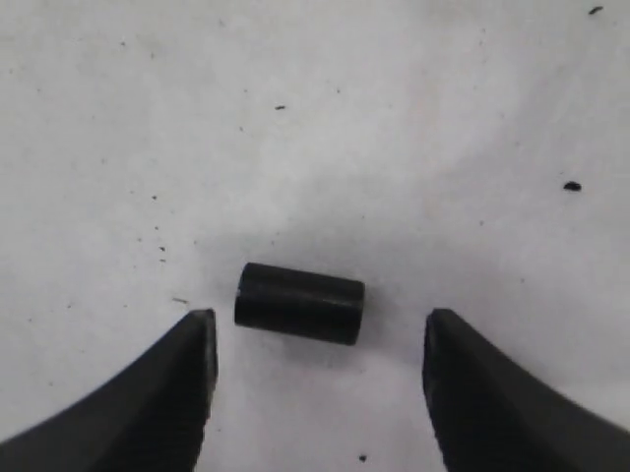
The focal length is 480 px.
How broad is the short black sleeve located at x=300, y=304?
1.8 cm
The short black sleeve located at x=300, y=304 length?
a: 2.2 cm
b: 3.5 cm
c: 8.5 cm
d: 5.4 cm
b
